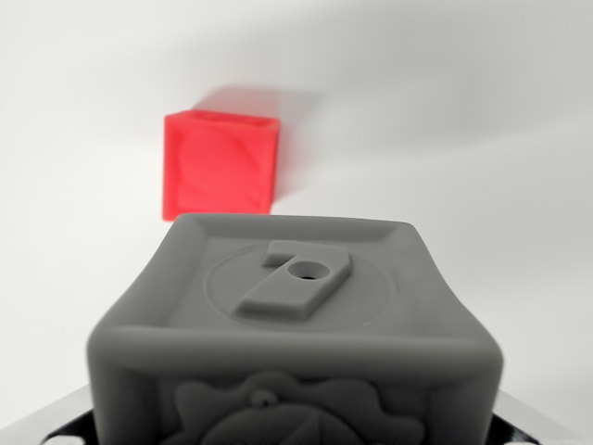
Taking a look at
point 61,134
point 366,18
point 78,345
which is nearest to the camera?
point 366,18

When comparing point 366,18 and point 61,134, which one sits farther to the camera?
point 61,134

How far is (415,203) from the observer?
294mm

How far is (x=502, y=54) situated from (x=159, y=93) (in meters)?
0.198

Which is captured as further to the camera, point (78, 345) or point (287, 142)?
point (78, 345)

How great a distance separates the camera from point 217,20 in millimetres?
265

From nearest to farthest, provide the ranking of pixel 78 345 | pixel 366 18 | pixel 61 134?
pixel 366 18 → pixel 61 134 → pixel 78 345

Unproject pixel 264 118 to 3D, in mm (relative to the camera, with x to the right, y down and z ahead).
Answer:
(-23, -63, 278)

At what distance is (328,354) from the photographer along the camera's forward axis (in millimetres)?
69

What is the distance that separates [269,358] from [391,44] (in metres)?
0.239

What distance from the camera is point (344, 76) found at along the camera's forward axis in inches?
10.74

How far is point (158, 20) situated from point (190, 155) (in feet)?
0.288

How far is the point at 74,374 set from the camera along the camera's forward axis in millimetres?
333

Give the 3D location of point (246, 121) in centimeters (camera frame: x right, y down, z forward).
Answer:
(-3.1, -5.4, 25.1)

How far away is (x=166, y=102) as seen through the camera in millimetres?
278

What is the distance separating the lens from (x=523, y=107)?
276 millimetres

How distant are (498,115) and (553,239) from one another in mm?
89

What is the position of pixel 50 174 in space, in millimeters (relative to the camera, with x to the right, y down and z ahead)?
(-156, -30, 291)

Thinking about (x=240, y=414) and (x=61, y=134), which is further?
(x=61, y=134)

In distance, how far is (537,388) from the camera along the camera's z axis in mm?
332

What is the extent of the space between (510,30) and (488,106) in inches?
1.65

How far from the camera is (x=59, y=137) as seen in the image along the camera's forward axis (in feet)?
0.934

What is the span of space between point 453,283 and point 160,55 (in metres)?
0.229
